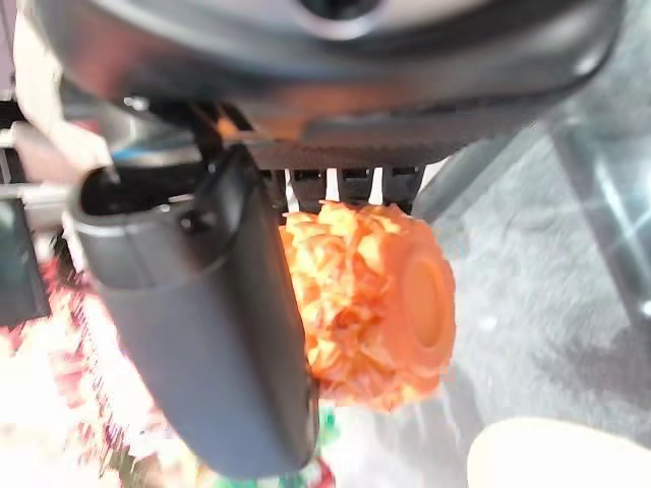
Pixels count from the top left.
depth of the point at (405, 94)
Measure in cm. 4.6 centimetres
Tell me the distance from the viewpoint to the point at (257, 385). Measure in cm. 6.1 centimetres
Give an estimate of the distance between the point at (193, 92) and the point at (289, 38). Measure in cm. 1.7 centimetres
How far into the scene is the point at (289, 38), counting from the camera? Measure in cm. 4.0 centimetres
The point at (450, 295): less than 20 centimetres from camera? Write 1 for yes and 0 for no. 1
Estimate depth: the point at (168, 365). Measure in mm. 55 millimetres
